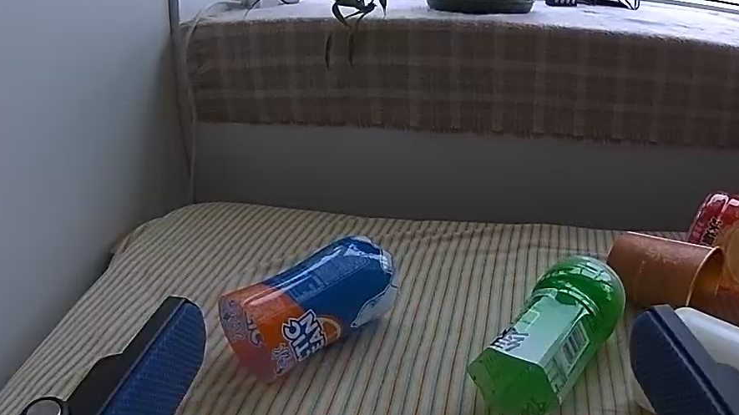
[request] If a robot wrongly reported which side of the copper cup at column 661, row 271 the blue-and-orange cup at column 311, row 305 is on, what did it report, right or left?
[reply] right
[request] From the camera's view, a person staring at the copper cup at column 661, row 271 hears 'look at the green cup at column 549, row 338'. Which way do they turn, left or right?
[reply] left
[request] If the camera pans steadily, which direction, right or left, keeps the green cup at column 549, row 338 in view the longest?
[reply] right
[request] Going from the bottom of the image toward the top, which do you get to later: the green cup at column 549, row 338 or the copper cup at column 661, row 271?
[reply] the copper cup
